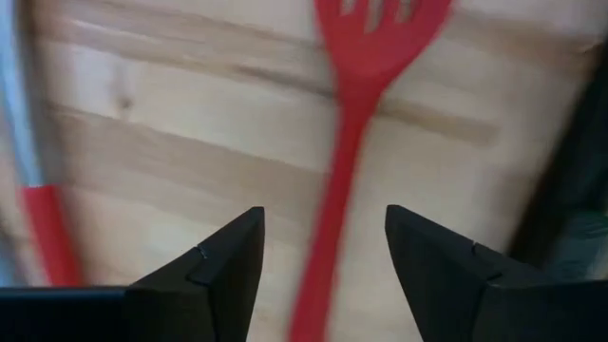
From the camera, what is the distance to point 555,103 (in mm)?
137

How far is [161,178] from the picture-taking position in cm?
16.8

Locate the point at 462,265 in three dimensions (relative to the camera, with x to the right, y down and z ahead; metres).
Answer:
(0.035, 0.021, 0.067)

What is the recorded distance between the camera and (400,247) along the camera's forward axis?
9.6 cm

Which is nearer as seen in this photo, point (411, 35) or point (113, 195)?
point (411, 35)

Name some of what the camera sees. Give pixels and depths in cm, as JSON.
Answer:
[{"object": "red slotted spatula", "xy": [356, 105], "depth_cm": 14.2}]

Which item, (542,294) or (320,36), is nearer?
(542,294)

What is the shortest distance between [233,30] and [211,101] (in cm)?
3.5

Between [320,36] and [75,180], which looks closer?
[320,36]

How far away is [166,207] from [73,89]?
0.255 ft

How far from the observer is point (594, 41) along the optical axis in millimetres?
129

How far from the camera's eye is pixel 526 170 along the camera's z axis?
14.5 cm

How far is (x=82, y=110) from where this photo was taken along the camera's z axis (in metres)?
0.163

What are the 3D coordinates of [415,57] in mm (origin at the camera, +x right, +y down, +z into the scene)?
(50, -49, 136)

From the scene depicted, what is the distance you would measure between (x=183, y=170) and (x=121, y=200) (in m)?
0.044

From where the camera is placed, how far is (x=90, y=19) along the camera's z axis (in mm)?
150

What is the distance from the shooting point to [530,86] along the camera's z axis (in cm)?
13.6

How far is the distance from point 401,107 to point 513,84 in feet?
0.162
